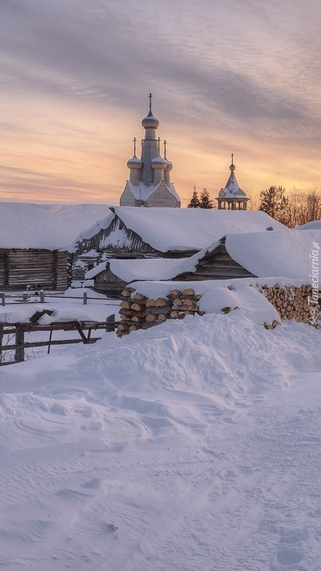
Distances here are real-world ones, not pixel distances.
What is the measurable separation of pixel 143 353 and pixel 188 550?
4147mm

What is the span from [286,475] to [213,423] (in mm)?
1486

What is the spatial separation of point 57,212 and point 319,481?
40160 mm

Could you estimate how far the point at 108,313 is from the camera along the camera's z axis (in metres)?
21.1

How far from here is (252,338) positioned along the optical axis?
353 inches

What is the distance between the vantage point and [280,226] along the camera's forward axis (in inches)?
1473

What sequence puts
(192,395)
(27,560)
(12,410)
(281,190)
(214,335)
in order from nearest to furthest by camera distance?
(27,560)
(12,410)
(192,395)
(214,335)
(281,190)

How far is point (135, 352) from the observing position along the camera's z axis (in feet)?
24.5

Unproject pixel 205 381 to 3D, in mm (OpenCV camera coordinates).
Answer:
(619, 1322, 7285)

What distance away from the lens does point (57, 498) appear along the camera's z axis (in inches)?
153

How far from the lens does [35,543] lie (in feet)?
11.1

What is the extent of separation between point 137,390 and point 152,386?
28 cm

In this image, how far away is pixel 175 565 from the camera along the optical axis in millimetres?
3232

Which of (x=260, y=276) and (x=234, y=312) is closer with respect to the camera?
(x=234, y=312)

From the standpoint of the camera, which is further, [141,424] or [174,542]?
[141,424]

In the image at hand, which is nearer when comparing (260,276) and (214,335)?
(214,335)

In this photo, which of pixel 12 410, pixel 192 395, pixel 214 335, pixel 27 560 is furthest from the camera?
pixel 214 335

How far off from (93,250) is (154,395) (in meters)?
24.9

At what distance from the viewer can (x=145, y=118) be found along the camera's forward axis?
51094 mm

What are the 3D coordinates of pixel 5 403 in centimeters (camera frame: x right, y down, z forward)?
(-154, 116, 526)

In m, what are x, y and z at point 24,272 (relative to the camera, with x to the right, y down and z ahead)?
(-8.78, -0.87, 34.31)

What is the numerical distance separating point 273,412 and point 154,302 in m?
4.55

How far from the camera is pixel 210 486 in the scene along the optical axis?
4.23 meters
